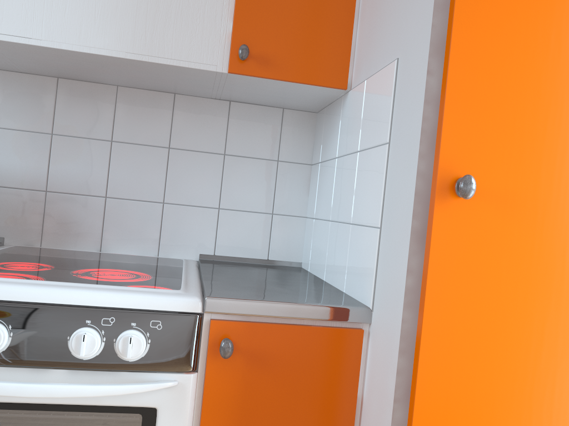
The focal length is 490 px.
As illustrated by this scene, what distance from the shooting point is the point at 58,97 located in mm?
1595

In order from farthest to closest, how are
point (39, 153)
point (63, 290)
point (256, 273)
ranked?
1. point (39, 153)
2. point (256, 273)
3. point (63, 290)

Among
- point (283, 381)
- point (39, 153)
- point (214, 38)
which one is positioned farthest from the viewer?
point (39, 153)

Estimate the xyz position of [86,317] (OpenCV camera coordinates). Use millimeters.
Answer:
(-362, 218, 972)

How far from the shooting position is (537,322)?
33.0 inches

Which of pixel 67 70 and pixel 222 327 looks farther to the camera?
pixel 67 70

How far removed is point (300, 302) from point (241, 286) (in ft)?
0.62

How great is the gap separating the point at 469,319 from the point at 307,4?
947 millimetres

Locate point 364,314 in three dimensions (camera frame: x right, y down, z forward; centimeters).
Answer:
(21, 23, 107)

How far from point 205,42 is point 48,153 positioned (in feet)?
2.17

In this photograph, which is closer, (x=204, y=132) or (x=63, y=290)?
(x=63, y=290)

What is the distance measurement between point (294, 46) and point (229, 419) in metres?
0.96

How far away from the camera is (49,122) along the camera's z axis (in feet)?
5.22

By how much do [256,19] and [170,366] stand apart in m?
0.92

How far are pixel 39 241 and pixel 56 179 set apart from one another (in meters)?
0.21

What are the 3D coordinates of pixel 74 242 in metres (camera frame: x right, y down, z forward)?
(-0.64, 0.11, 1.61)

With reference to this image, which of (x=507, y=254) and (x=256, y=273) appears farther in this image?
(x=256, y=273)

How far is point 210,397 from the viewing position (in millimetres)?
1020

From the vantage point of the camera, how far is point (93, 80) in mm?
1593

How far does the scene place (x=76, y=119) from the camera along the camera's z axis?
1606mm

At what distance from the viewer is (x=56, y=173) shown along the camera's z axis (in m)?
1.60

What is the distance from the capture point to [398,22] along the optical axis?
3.59ft

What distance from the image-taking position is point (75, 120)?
1.60 metres
